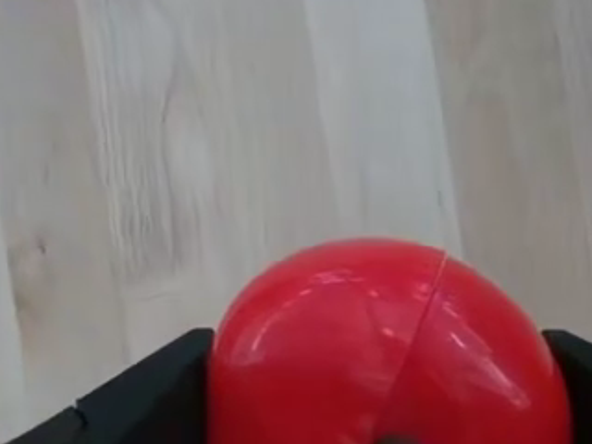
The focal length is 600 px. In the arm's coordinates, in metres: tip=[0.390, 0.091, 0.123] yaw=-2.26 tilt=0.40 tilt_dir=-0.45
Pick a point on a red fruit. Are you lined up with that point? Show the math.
Red fruit: pixel (383, 406)
Spot straight below the gripper: (389, 364)
Gap right in the image ≈ 0.000 m
Gap up in the image ≈ -0.001 m
Image right, in the arm's axes = (cos(yaw), sin(yaw)) = (cos(-2.26), sin(-2.26)) = (-0.636, -0.772)
Image up, in the arm's axes = (-sin(yaw), cos(yaw)) = (0.772, -0.636)
Move = gap right · image right + gap up · image up = 0.000 · (-0.636, -0.772) + (-0.001) · (0.772, -0.636) = (-0.001, 0.001) m
Target = tip + move = (0.390, 0.091) + (-0.001, 0.001) = (0.389, 0.092) m
Length of the move = √((-0.001)² + 0.001²) = 0.001 m
Lined up (within 0.02 m)? 0.001 < 0.02, so yes
